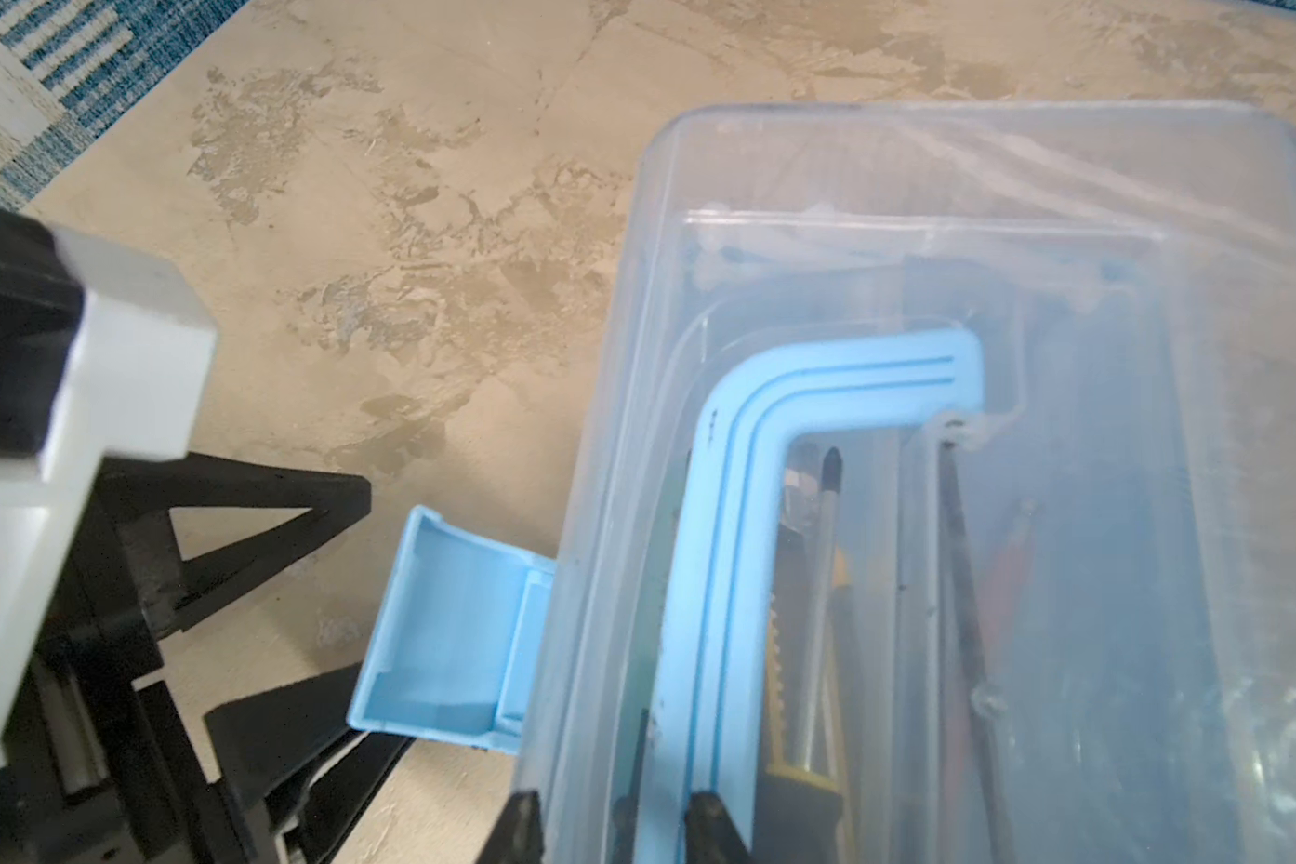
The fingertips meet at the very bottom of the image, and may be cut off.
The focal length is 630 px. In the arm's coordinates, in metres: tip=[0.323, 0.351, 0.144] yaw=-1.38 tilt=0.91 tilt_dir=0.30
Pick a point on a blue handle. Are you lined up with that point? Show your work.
Blue handle: pixel (747, 432)
Where the gripper would land if lowered straight down: (608, 839)
Error right in the picture: about 0.026 m
Error up in the picture: about 0.062 m
Picture right, in the arm's axes = (cos(yaw), sin(yaw)) = (cos(-1.38), sin(-1.38)) = (0.190, -0.982)
Picture up, in the arm's axes = (-sin(yaw), cos(yaw)) = (0.982, 0.190)
Move = error right * picture right + error up * picture up = 0.026 * (0.190, -0.982) + 0.062 * (0.982, 0.190) = (0.066, -0.014) m
Goal = tip + move = (0.323, 0.351) + (0.066, -0.014) = (0.389, 0.337) m
Distance to move = sqrt(0.066^2 + (-0.014)^2) = 0.067 m
Lined up (within 0.02 m)? 0.067 >= 0.02, so no
